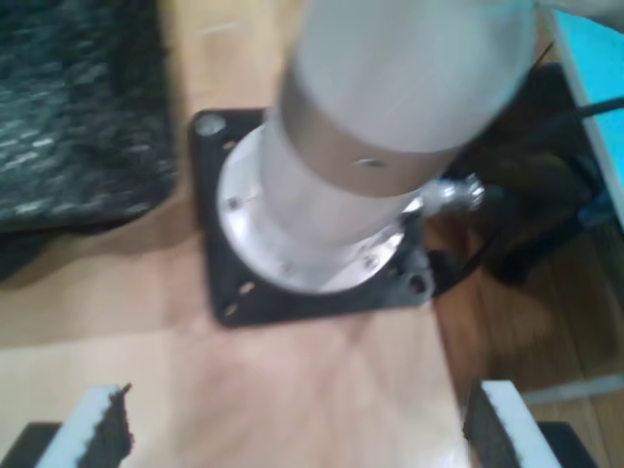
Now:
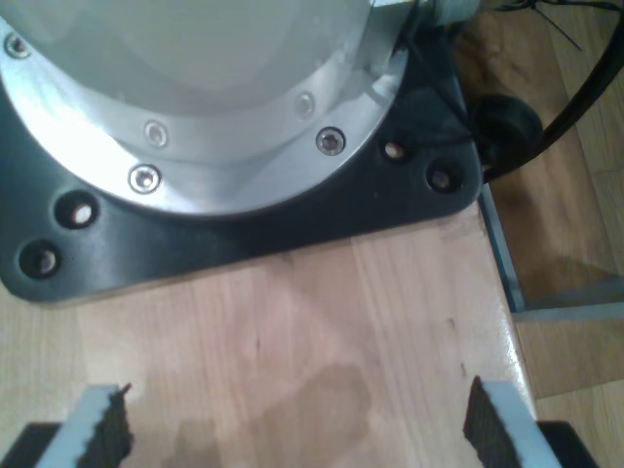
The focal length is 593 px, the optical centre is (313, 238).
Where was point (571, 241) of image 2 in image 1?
[470, 364]
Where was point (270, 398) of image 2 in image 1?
[331, 385]
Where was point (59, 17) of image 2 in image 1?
moved
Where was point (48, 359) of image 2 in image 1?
[226, 356]
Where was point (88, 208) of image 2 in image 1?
[252, 284]
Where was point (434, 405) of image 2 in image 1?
[408, 396]
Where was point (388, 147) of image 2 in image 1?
[393, 268]
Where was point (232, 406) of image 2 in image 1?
[313, 387]
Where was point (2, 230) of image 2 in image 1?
[211, 291]
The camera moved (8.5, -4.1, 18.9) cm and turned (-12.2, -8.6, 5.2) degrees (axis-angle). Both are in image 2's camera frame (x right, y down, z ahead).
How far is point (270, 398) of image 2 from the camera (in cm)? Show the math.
In image 1: (331, 385)
Lens distortion: small
Corrected for the turn = (331, 385) rotated by (12.2, 8.6, -5.2) degrees = (427, 251)
Shift in x = 427 − 270 = 157 px
Pixels from centre = 427 − 313 = 114 px
Depth = (focal length × move right − pixels from centre × move ahead) / shift = (593 × 8.5 − 114 × 18.9) / 157 = (5040.5 − 2154.6) / 157 = 2885.9 / 157 = 18.4 cm
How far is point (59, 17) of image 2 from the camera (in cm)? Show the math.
In image 1: it moved, so can't triangulate
Estimated depth ≈ 7.7 cm
